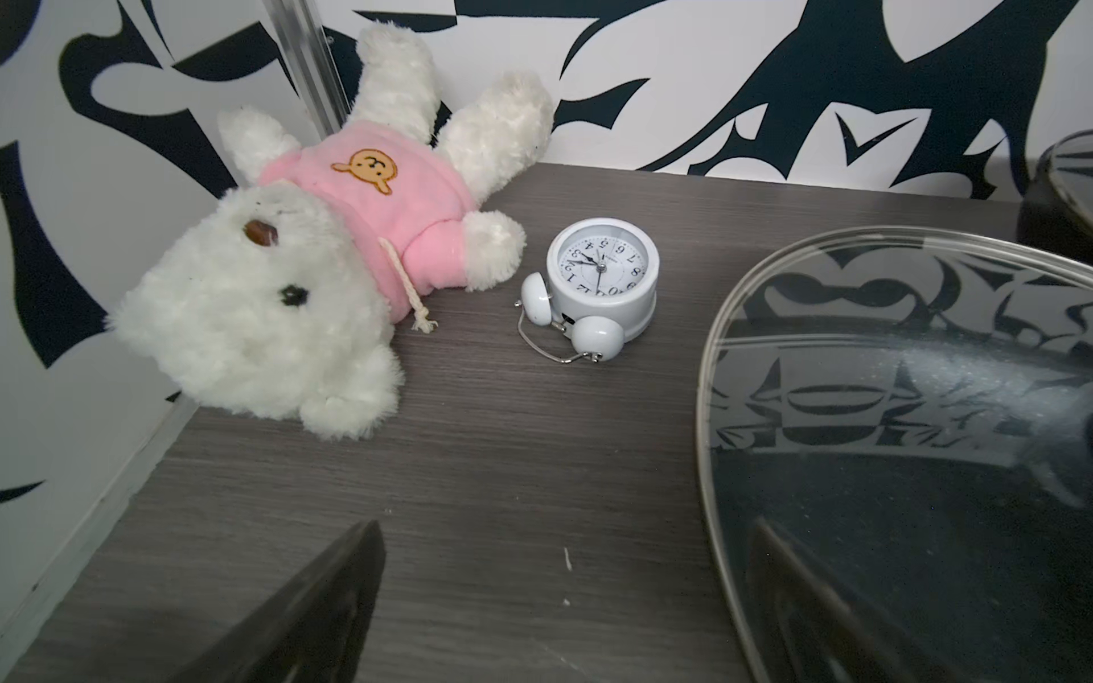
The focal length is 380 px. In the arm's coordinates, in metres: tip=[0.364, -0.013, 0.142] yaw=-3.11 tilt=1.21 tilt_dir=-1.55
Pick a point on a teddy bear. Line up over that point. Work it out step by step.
Teddy bear: pixel (267, 307)
Going straight down, the gripper lands at: (545, 621)
Error right in the image ≈ -0.142 m
Error up in the image ≈ 0.108 m
Image right, in the arm's axes = (cos(yaw), sin(yaw)) = (cos(-3.11), sin(-3.11)) = (-1.000, -0.032)
Image up, in the arm's axes = (-sin(yaw), cos(yaw)) = (0.032, -1.000)
Move = error right * image right + error up * image up = -0.142 * (-1.000, -0.032) + 0.108 * (0.032, -1.000) = (0.145, -0.103) m
New position = tip + move = (0.364, -0.013) + (0.145, -0.103) = (0.509, -0.116) m
Length of the move = sqrt(0.145^2 + (-0.103)^2) = 0.178 m
Already lined up (within 0.02 m)? 0.178 >= 0.02, so no
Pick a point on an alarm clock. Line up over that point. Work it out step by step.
Alarm clock: pixel (594, 300)
Going straight down, the gripper lands at: (545, 621)
Error right in the image ≈ 0.027 m
Error up in the image ≈ 0.152 m
Image right, in the arm's axes = (cos(yaw), sin(yaw)) = (cos(-3.11), sin(-3.11)) = (-1.000, -0.032)
Image up, in the arm's axes = (-sin(yaw), cos(yaw)) = (0.032, -1.000)
Move = error right * image right + error up * image up = 0.027 * (-1.000, -0.032) + 0.152 * (0.032, -1.000) = (-0.022, -0.153) m
New position = tip + move = (0.364, -0.013) + (-0.022, -0.153) = (0.342, -0.166) m
Length of the move = sqrt((-0.022)^2 + (-0.153)^2) = 0.155 m
Already lined up (within 0.02 m)? 0.155 >= 0.02, so no
